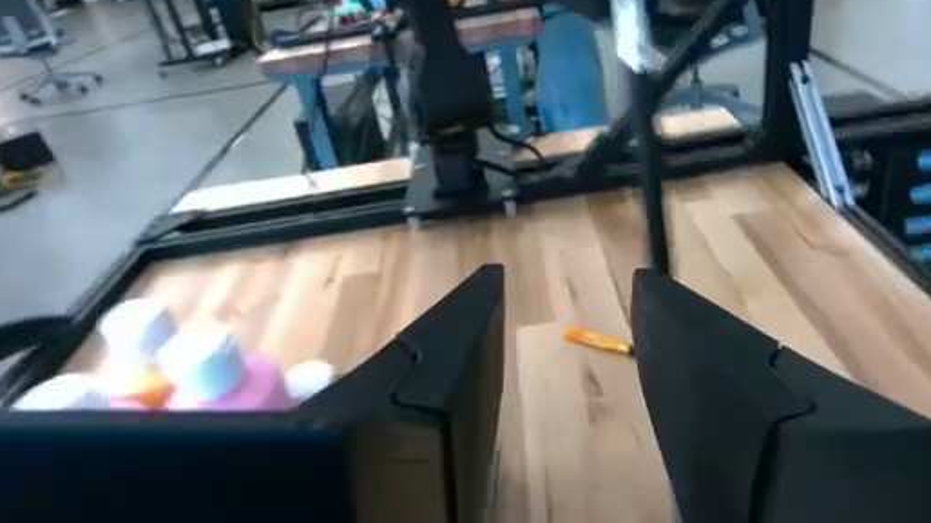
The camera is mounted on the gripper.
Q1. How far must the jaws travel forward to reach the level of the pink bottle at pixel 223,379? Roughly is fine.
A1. 4 in

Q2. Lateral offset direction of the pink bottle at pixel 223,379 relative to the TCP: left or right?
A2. Left

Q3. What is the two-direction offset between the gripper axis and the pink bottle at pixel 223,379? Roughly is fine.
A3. Left: 5 in and down: 4 in

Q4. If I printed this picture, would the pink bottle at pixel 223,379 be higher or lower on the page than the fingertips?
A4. Lower

